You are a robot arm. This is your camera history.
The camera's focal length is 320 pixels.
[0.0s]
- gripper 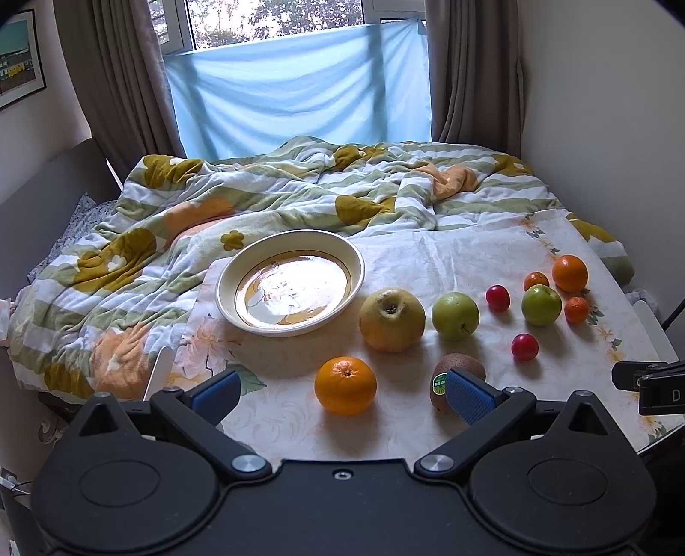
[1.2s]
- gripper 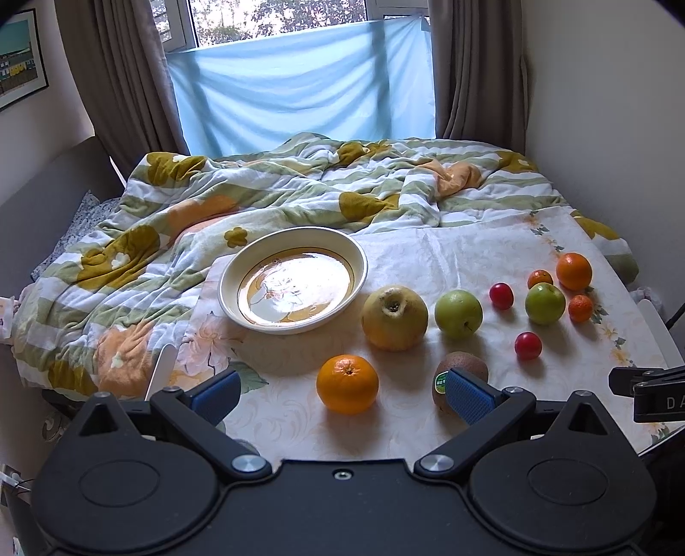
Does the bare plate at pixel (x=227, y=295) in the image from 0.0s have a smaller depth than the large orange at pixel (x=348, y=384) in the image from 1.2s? No.
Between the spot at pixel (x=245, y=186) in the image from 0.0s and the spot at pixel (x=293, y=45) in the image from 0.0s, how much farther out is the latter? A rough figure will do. Approximately 0.18 metres.
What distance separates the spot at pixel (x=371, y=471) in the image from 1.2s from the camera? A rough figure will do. Approximately 0.06 metres.
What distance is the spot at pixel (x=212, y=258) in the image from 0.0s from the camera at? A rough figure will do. Approximately 0.78 metres.
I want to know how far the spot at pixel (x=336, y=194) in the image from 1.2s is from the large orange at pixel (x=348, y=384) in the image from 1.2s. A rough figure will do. Approximately 0.68 metres.
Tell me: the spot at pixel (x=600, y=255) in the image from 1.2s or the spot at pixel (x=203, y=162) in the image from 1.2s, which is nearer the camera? The spot at pixel (x=600, y=255) in the image from 1.2s.
